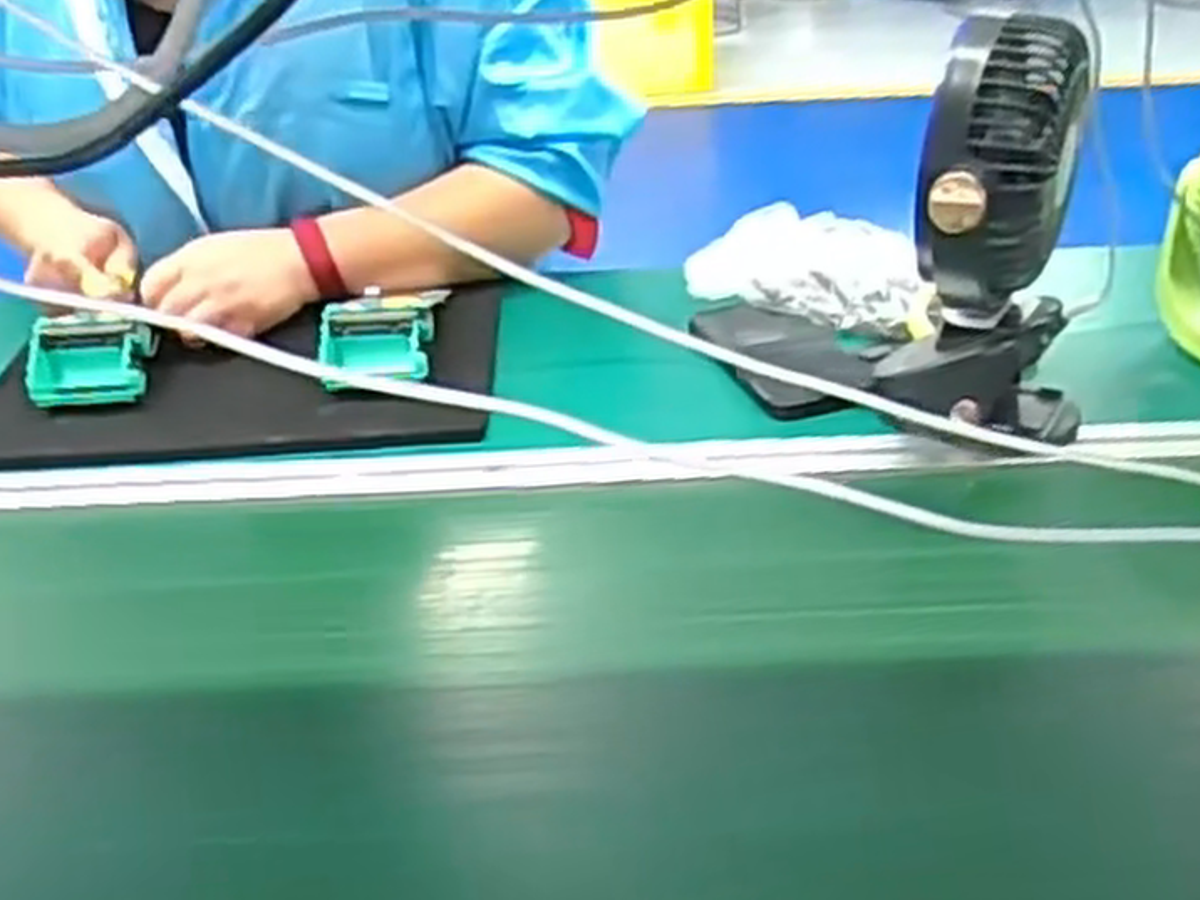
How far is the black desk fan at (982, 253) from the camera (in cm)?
72.8
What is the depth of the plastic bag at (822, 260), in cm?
94.0
